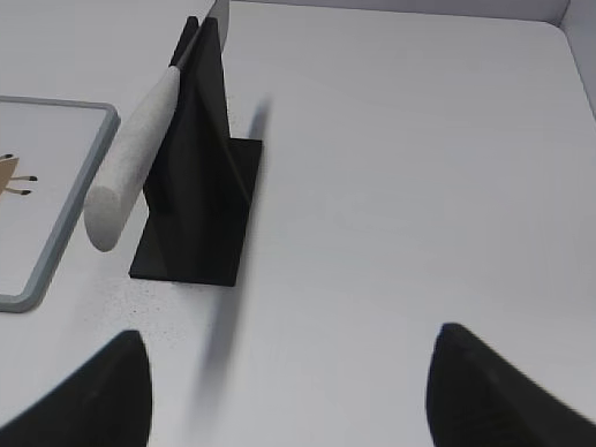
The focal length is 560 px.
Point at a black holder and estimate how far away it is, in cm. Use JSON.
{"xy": [198, 173], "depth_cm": 40.3}
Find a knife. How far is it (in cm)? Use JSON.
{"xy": [136, 156], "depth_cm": 29.2}
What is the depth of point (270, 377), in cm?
37.8
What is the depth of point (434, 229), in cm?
45.8
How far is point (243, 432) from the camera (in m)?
0.35
